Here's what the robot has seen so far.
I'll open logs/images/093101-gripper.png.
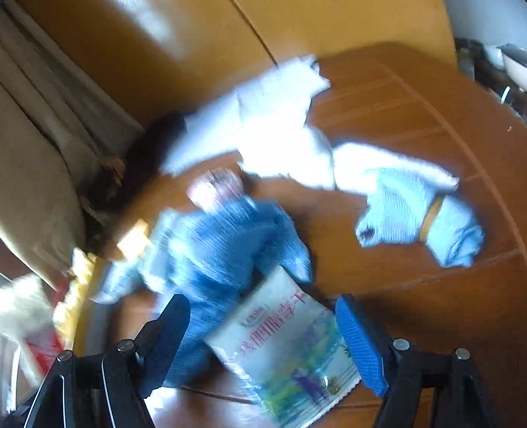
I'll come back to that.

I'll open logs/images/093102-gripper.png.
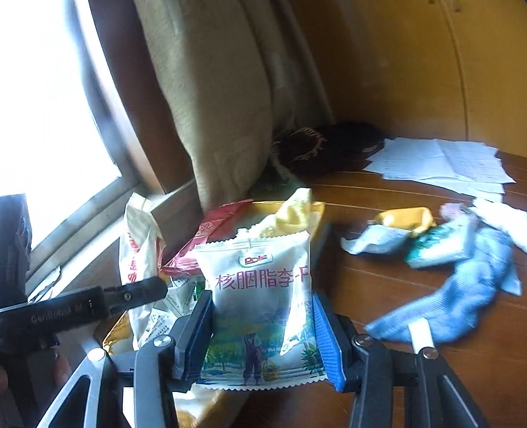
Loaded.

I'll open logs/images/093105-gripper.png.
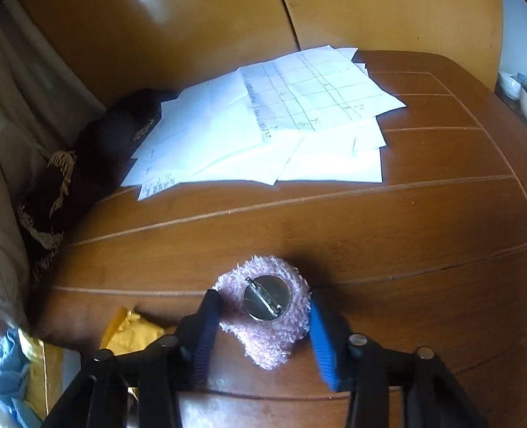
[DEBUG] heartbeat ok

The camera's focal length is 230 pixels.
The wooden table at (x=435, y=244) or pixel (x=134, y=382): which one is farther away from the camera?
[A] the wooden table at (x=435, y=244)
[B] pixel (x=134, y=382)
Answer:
A
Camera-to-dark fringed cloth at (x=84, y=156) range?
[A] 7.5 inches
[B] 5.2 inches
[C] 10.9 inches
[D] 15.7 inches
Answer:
C
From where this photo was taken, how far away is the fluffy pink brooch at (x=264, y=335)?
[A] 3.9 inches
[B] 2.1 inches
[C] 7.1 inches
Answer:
A
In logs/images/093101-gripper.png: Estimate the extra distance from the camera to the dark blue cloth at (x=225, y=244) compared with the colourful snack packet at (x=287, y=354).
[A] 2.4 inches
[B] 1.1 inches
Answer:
B
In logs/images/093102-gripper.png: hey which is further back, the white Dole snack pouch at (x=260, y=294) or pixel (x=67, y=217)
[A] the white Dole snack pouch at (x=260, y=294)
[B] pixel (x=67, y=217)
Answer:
B
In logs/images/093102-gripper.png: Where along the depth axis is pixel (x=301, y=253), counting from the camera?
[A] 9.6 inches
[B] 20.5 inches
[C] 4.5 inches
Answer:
C
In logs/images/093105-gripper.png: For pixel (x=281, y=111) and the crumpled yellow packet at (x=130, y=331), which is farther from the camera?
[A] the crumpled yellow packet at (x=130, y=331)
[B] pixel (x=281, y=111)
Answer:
B
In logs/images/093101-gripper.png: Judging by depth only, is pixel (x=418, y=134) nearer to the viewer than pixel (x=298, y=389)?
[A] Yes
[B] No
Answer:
B
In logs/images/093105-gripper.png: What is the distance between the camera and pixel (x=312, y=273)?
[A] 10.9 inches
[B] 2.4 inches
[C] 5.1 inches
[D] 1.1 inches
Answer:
C
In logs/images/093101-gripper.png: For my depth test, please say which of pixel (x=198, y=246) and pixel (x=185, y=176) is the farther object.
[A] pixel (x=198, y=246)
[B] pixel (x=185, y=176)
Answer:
B
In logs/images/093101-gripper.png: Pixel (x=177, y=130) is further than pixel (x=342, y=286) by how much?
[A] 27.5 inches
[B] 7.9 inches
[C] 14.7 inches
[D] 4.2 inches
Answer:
C
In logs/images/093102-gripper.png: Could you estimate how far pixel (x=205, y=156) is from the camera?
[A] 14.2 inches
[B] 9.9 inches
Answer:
A
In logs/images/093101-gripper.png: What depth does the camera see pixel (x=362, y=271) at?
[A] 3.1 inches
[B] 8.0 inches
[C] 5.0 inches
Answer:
C
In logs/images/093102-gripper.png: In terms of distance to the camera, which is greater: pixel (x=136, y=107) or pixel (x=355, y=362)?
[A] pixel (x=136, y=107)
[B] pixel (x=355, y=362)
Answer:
A
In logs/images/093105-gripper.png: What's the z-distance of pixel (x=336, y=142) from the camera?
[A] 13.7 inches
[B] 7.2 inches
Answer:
B
